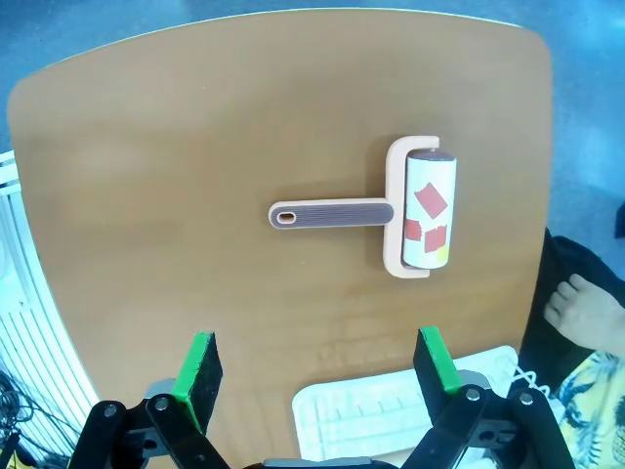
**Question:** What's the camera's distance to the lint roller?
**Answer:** About 31.5cm

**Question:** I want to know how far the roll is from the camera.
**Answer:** About 29.8cm

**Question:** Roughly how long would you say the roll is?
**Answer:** About 11.0cm

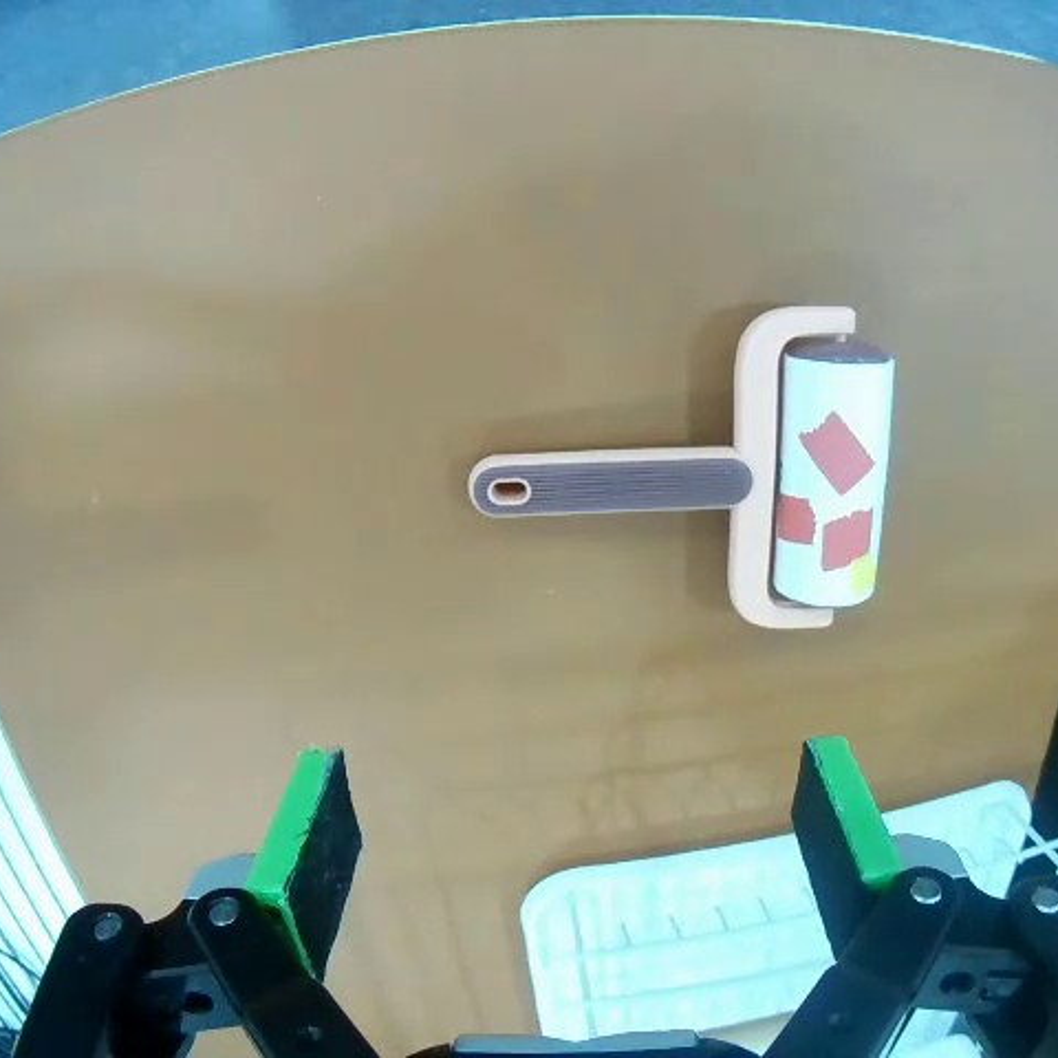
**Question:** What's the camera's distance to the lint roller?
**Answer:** About 31.3cm

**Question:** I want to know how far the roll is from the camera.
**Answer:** About 29.8cm

